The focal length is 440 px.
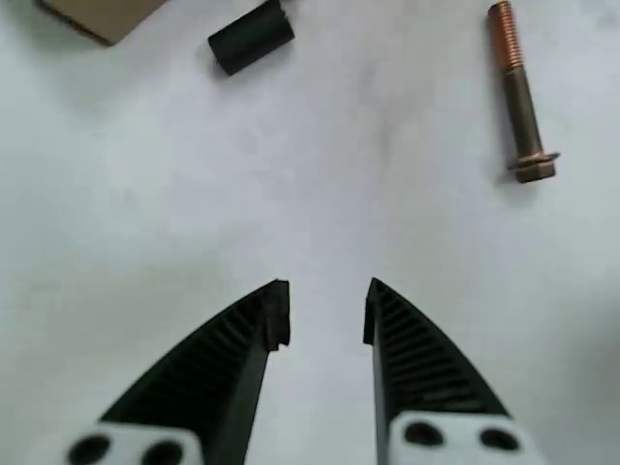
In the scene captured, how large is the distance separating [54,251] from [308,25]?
164 mm

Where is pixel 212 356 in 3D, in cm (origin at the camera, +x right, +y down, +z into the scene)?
(-2.2, 2.8, 10.0)

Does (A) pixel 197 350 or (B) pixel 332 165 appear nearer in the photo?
(A) pixel 197 350

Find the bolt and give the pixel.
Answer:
(518, 92)

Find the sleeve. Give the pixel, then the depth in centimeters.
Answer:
(253, 37), 18.5 centimeters

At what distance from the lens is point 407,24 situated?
0.193 metres

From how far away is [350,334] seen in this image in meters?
0.208

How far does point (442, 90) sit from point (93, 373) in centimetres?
21.8

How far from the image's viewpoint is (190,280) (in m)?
0.213

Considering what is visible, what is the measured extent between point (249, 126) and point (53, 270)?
0.402 feet

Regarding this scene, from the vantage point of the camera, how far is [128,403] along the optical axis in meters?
0.084

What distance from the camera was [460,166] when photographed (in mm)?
196

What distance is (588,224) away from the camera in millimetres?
193

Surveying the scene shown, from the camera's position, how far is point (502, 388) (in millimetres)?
204

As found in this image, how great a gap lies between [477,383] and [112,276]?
0.185m

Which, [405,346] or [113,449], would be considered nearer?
[113,449]

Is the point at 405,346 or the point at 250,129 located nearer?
the point at 405,346

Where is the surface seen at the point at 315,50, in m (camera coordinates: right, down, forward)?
(0.002, -0.081, 0.197)

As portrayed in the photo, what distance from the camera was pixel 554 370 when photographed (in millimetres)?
200
